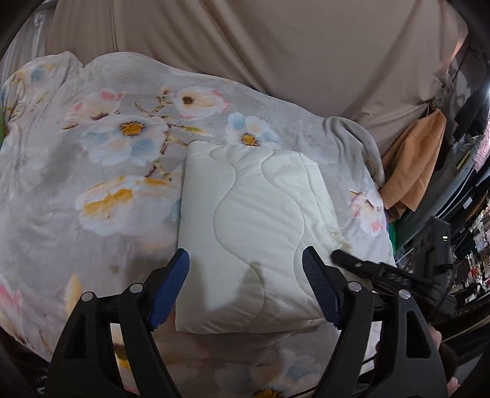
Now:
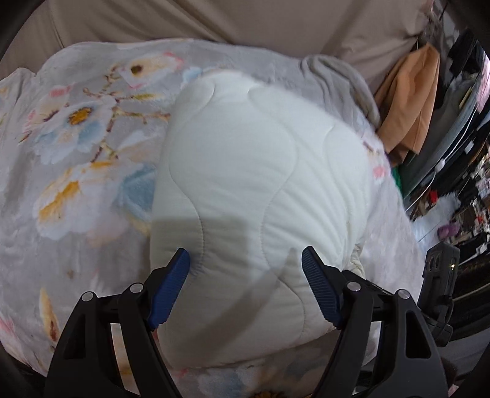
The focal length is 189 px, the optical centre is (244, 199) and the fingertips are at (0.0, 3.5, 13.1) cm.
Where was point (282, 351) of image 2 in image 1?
[286, 355]
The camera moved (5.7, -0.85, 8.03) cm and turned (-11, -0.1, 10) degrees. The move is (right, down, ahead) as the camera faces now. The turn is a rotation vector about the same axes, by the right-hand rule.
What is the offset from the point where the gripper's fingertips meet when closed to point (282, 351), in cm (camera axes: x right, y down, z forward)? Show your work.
Same point in image 1: (286, 355)
Lens distortion: too large to triangulate
Estimated depth ≈ 18.2 cm
Right of the camera ≈ 4.9 cm
Down from the camera ≈ 19.7 cm
From the fingertips = (right, down, depth) − fingertips = (4.9, 19.7, 18.2) − (0.0, 3.5, 13.1) = (4.9, 16.2, 5.1) cm
If I closed now, would that point be between the fingertips? no
